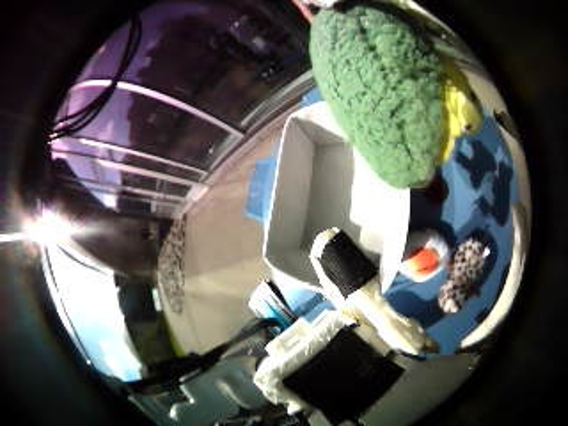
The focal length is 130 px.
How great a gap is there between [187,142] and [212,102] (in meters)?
0.782

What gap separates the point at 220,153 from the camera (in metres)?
1.869

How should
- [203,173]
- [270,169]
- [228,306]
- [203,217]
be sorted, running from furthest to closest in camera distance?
1. [203,217]
2. [203,173]
3. [228,306]
4. [270,169]

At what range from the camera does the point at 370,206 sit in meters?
0.282

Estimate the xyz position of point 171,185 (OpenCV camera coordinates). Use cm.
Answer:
(-245.8, -52.8, 238.0)

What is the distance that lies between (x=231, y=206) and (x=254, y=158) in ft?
2.655

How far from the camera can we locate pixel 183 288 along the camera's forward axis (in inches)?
135.99

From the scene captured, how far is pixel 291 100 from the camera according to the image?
1219 millimetres

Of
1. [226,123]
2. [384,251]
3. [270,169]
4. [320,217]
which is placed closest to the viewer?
[384,251]

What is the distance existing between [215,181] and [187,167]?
2.126 ft

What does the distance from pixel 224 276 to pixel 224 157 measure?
192.3cm

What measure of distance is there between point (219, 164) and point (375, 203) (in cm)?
237.9

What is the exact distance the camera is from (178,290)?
11.899ft

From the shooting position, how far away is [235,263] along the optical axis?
1.810 meters

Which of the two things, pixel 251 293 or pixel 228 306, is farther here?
pixel 228 306

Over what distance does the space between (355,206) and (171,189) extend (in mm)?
3546

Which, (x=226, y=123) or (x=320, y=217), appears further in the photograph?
(x=226, y=123)

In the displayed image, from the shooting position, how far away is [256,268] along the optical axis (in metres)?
1.543

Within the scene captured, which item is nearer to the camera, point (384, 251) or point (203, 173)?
point (384, 251)

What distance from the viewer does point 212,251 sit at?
2.284 m

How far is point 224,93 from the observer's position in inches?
43.36

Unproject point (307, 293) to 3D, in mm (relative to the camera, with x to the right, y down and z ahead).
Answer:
(73, 257, 368)

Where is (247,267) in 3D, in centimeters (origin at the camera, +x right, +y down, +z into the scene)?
(-47.2, 74.9, 164.2)
